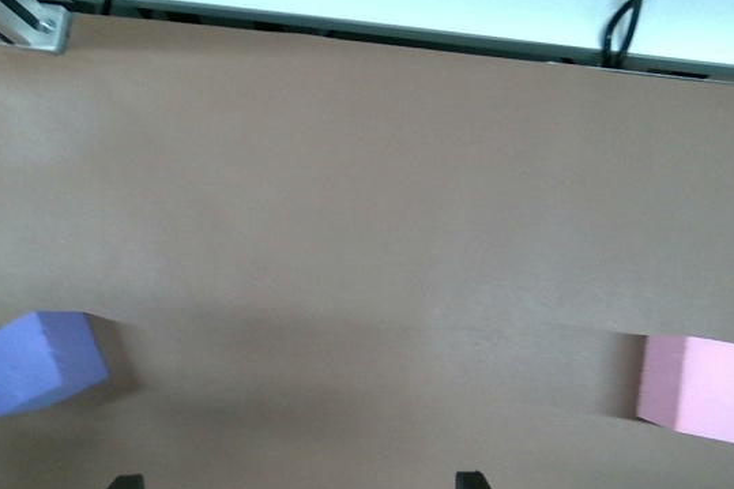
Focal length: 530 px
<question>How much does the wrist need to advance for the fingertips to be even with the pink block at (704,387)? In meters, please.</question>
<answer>0.158 m</answer>
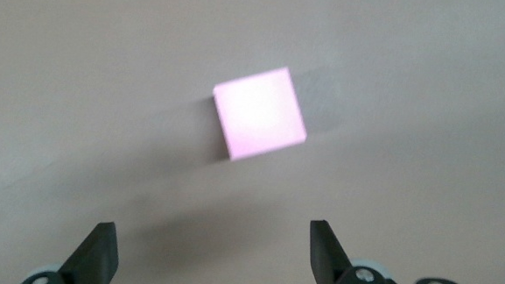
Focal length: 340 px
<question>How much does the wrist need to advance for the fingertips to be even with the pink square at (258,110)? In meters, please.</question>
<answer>0.110 m</answer>
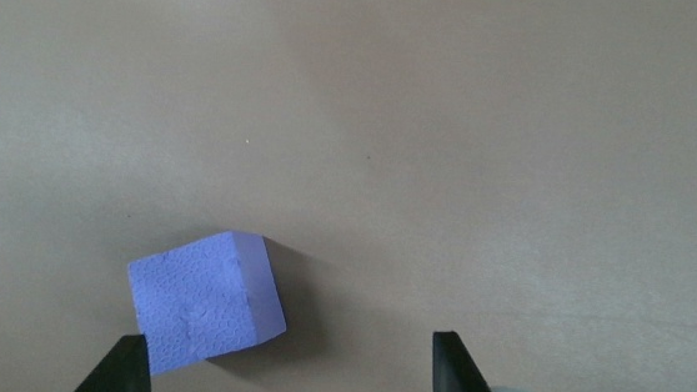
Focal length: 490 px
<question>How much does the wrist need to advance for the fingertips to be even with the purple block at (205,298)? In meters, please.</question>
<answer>0.074 m</answer>
